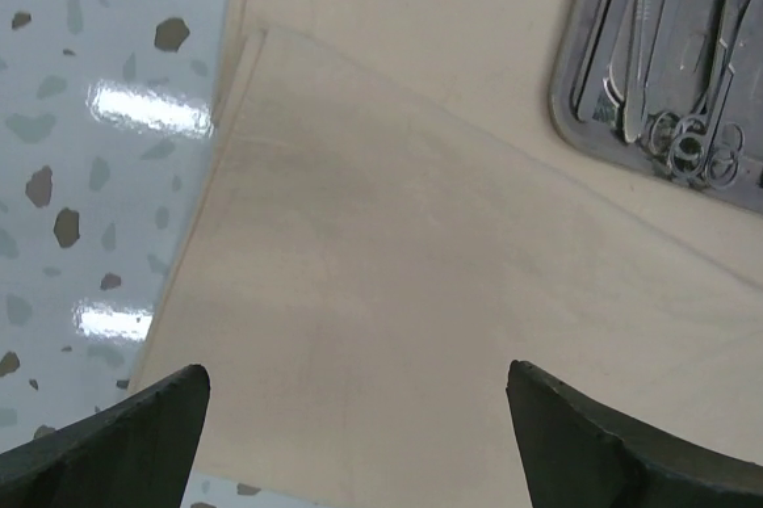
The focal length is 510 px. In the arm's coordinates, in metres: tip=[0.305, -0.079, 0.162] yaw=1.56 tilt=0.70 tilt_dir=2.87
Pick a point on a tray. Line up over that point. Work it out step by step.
Tray: pixel (762, 103)
Spot straight below the gripper: (312, 282)
Offset right in the image ≈ 0.299 m
Offset up in the image ≈ 0.113 m
Image right, in the arm's axes = (cos(yaw), sin(yaw)) = (cos(1.56), sin(1.56)) = (0.011, 1.000)
Image up, in the arm's axes = (-sin(yaw), cos(yaw)) = (-1.000, 0.011)
Move = offset right × image right + offset up × image up = 0.299 × (0.011, 1.000) + 0.113 × (-1.000, 0.011) = (-0.110, 0.300) m
Goal = tip + move = (0.305, -0.079) + (-0.110, 0.300) = (0.195, 0.221) m
Length of the move = √((-0.110)² + 0.300²) = 0.320 m
Lined up before the move (within 0.02 m)? 0.320 ≥ 0.02, so no
